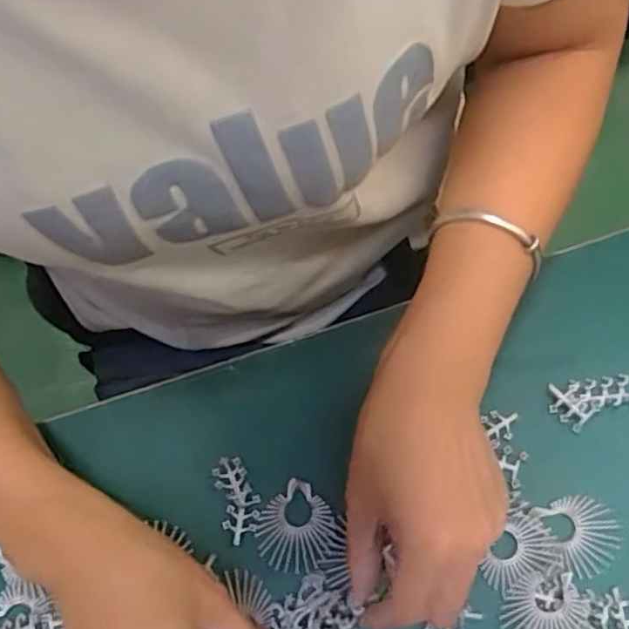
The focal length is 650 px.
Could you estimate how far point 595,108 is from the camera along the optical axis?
327mm

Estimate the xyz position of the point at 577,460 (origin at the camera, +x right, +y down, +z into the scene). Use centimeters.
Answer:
(14.0, 7.8, 33.0)

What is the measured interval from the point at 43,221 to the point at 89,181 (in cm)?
2.5

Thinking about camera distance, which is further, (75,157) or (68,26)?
(75,157)

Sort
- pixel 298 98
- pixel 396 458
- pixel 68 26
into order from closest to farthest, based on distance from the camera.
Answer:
pixel 68 26 → pixel 298 98 → pixel 396 458

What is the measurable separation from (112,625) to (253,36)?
22.1cm

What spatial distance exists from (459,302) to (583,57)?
0.14 metres

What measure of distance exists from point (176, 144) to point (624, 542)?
281 millimetres

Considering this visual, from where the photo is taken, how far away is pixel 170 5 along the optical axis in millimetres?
206

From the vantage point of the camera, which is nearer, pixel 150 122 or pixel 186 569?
pixel 150 122

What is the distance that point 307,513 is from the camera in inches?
13.07

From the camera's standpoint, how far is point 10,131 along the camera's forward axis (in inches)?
8.74

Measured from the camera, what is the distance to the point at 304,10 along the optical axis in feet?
0.69

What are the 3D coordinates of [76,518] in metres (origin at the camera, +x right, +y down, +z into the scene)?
(-0.101, 0.088, 0.282)

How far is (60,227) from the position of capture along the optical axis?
0.812 feet

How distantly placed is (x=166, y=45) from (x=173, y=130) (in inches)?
1.03

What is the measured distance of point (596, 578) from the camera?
1.009 feet

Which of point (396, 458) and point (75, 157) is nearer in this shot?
point (75, 157)

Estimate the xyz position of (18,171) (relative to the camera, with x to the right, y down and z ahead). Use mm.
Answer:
(-97, -46, 231)

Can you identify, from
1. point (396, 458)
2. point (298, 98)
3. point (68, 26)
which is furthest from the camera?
point (396, 458)

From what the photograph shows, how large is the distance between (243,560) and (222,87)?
0.22m

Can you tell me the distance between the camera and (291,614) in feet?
1.03

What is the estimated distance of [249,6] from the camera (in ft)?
0.68
